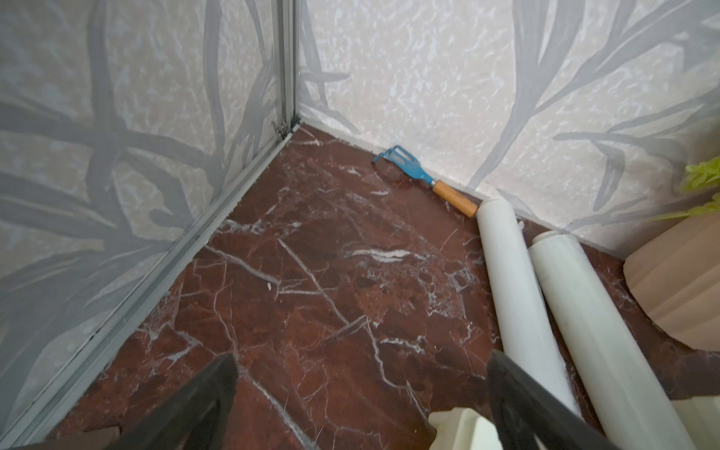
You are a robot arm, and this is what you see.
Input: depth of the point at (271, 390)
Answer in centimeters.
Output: 25.5 cm.
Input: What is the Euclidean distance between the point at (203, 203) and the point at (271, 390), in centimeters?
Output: 27.4 cm.
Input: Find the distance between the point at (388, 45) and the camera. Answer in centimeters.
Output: 38.4 cm.
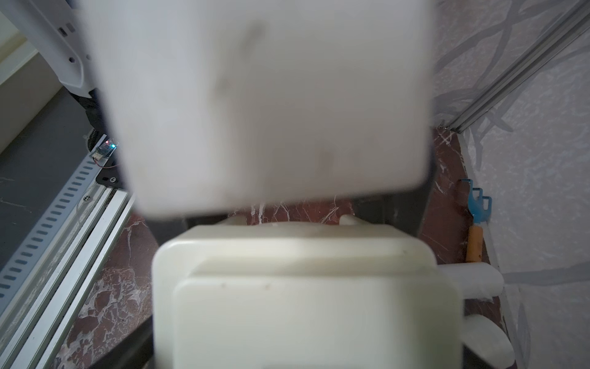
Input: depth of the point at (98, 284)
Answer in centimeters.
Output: 32.5 cm.
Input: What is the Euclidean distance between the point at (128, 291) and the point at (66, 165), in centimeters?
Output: 26.8 cm.
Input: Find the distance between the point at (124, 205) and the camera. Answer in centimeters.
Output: 38.2 cm.
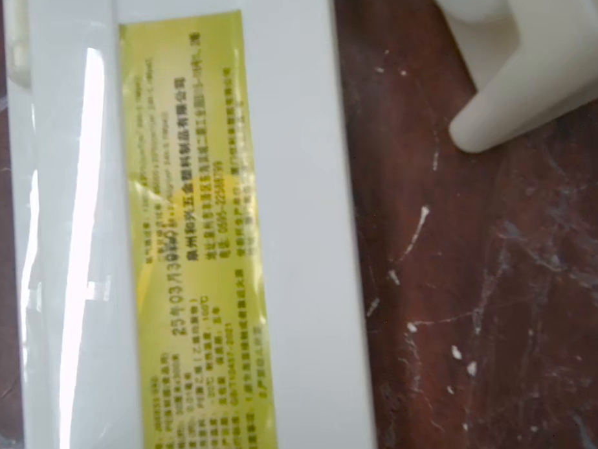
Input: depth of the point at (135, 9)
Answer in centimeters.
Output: 10.5 cm.
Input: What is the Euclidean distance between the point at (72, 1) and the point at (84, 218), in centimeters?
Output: 4.9 cm.
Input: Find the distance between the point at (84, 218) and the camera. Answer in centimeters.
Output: 9.8 cm.
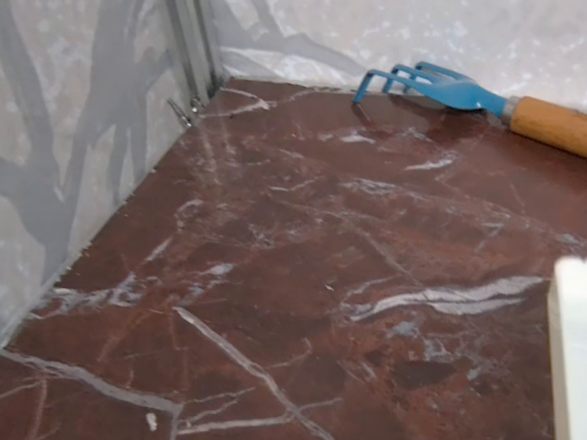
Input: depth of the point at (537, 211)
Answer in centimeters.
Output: 29.4 cm.
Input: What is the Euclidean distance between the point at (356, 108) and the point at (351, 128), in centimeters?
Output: 2.5 cm.
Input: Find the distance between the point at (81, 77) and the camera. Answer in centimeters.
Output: 39.6 cm.
